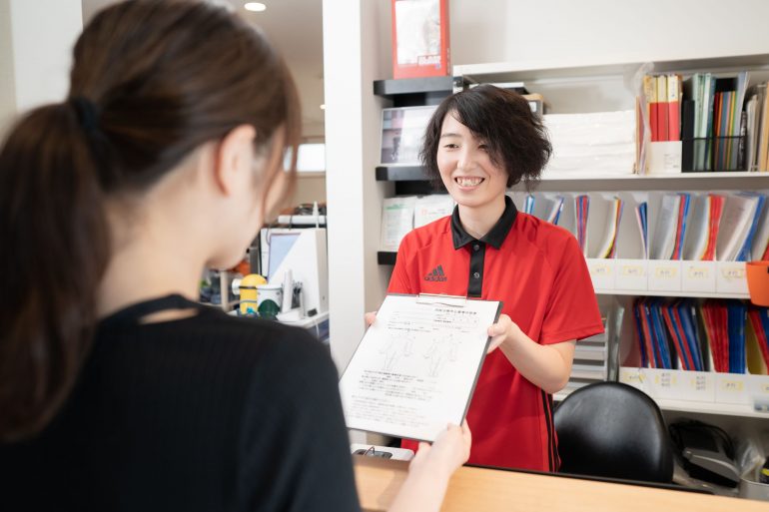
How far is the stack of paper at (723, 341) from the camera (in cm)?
240.8
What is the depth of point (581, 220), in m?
2.527
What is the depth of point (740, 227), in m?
2.359
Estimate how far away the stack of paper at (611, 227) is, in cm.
250.4
